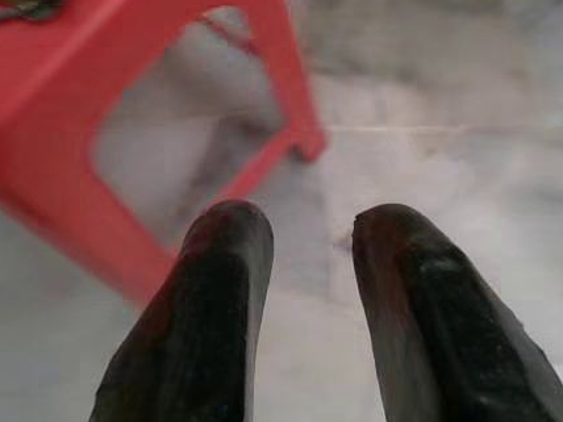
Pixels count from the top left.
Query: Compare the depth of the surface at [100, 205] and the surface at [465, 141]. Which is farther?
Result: the surface at [465, 141]
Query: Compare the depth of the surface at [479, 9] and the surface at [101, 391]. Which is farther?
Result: the surface at [479, 9]
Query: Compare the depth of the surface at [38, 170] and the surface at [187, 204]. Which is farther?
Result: the surface at [187, 204]
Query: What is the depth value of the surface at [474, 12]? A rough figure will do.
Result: 0.80 m
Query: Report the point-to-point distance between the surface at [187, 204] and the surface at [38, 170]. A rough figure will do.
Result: 0.43 m
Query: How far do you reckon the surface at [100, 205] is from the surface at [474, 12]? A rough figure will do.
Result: 0.66 m
